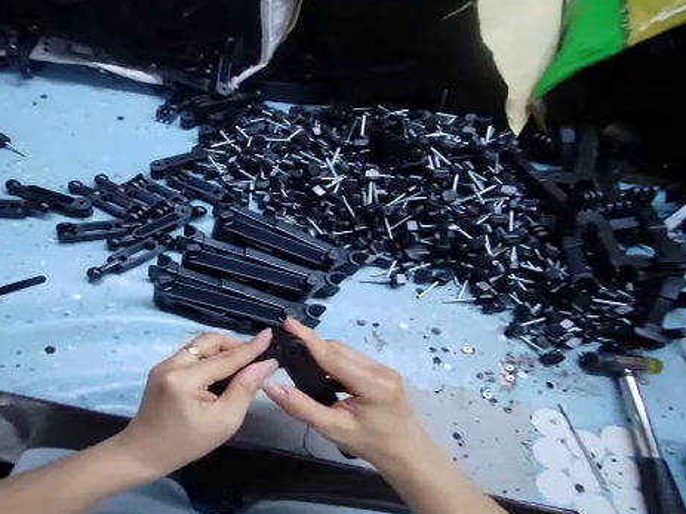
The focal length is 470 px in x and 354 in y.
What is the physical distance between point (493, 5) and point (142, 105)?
0.39 m

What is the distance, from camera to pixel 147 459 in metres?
0.24

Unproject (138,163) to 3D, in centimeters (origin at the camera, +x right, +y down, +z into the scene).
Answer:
(-23.4, -14.4, 51.7)

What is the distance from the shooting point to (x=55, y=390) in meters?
0.34

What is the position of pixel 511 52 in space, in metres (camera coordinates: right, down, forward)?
(0.161, -0.279, 0.597)

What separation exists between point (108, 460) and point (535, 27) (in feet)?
2.32

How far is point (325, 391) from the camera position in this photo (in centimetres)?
31.0

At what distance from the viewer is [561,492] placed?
1.463ft

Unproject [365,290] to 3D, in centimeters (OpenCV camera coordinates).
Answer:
(1.9, 4.8, 50.9)

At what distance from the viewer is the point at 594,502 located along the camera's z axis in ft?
1.49

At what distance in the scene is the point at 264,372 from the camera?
28.4 cm

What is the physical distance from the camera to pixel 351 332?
1.559ft

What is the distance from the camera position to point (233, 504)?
50.8 centimetres

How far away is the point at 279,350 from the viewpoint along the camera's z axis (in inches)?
11.58

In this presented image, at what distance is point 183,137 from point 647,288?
56.2cm
